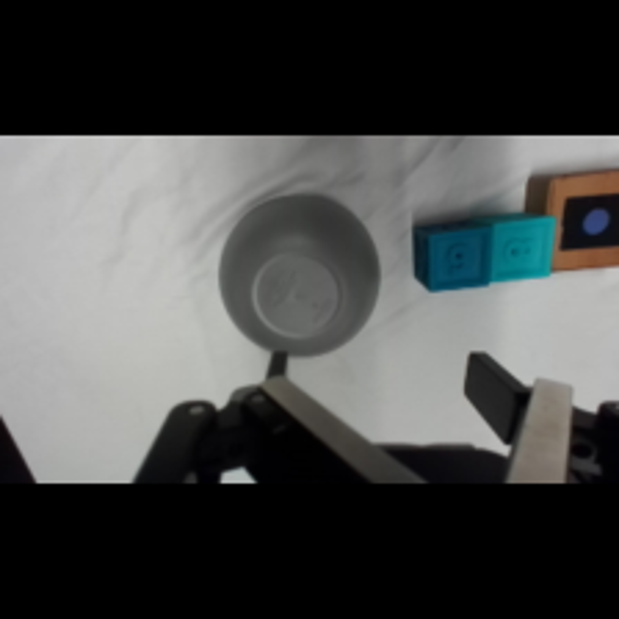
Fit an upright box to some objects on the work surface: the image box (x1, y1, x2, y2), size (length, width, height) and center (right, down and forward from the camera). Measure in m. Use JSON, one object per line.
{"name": "gray bowl", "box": [218, 196, 381, 356], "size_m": [0.153, 0.149, 0.067], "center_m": [-0.008, -0.034, 0.337]}
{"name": "teal block", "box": [415, 221, 492, 293], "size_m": [0.062, 0.061, 0.051], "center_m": [0.138, -0.056, 0.336]}

